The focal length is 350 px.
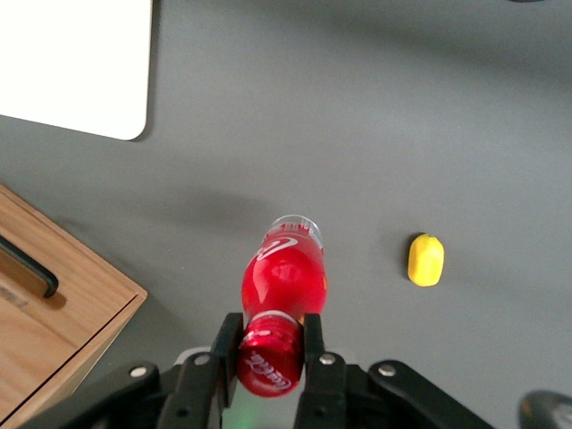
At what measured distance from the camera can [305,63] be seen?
47.7cm

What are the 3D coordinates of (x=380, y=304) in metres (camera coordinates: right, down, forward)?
(0.152, 0.151, 0.582)

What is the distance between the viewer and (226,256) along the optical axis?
579 mm

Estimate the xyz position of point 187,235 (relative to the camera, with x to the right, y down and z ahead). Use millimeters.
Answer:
(-171, 34, 573)

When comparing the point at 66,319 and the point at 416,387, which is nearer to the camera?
the point at 416,387

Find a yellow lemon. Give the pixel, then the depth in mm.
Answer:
[425, 260], 503 mm

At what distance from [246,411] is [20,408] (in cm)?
41.1

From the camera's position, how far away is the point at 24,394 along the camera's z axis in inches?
14.95

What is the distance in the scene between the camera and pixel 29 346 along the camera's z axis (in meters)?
0.416

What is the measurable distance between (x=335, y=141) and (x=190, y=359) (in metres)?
0.438

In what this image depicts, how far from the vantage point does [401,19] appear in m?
0.451

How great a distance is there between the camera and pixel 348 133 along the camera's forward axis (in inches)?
19.74

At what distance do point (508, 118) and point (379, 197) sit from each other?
0.681 ft

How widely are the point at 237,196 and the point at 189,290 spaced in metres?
0.198

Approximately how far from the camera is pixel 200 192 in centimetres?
54.8

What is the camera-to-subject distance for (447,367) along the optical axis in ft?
2.000

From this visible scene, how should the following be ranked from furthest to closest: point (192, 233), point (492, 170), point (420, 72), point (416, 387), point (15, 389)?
1. point (192, 233)
2. point (492, 170)
3. point (420, 72)
4. point (15, 389)
5. point (416, 387)

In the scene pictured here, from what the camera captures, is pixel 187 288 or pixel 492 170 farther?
pixel 187 288
